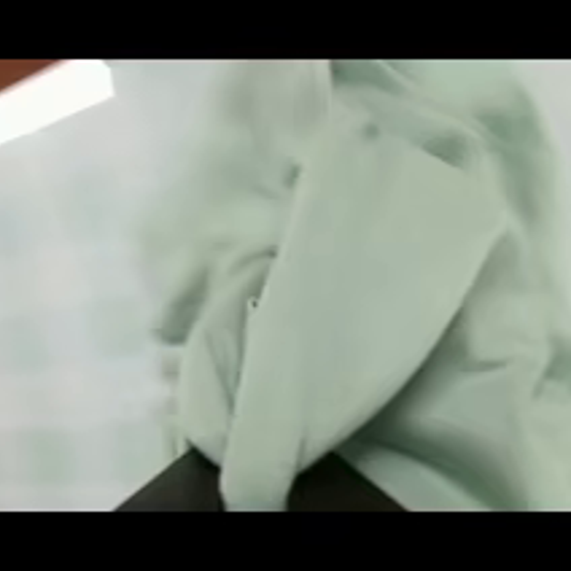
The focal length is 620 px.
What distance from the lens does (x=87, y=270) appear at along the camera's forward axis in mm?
426

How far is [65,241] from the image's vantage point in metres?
0.435

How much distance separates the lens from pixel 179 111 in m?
0.389

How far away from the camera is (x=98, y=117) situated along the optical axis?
1.406 feet

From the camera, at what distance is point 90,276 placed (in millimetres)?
425

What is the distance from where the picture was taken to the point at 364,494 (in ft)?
0.457
